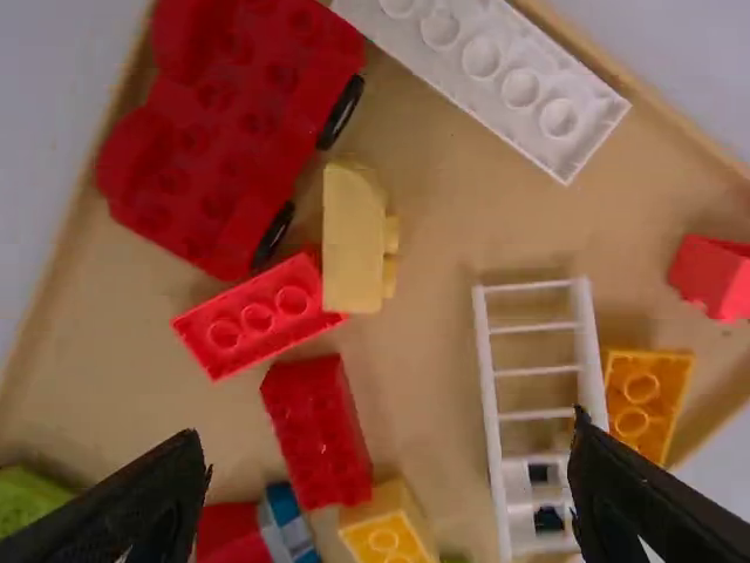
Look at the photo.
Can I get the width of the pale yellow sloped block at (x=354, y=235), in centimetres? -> 2.6 centimetres
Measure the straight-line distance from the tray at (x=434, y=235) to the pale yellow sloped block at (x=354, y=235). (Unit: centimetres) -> 4.3 centimetres
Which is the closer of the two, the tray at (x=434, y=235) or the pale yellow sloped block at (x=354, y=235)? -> the pale yellow sloped block
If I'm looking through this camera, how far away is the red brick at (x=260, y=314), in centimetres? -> 17.9 centimetres
